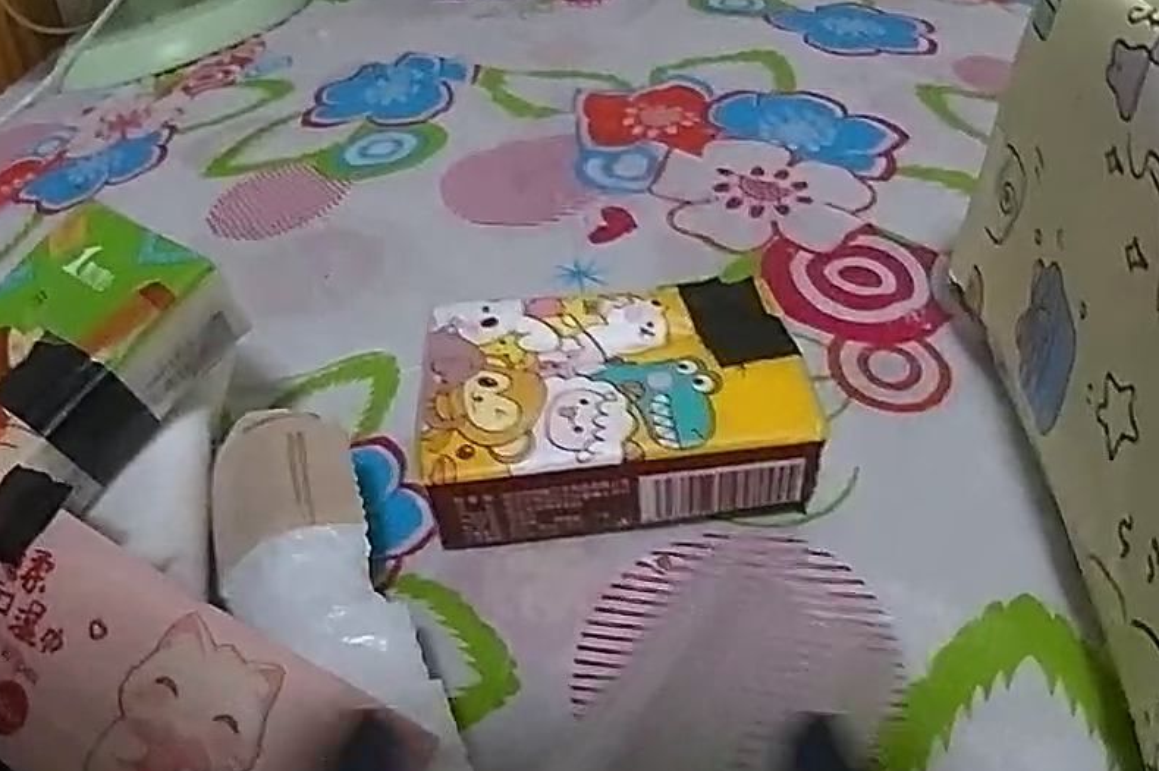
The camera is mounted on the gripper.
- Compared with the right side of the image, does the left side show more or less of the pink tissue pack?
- more
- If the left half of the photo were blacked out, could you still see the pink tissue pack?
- no
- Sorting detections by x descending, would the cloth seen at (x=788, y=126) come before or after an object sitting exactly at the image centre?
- before
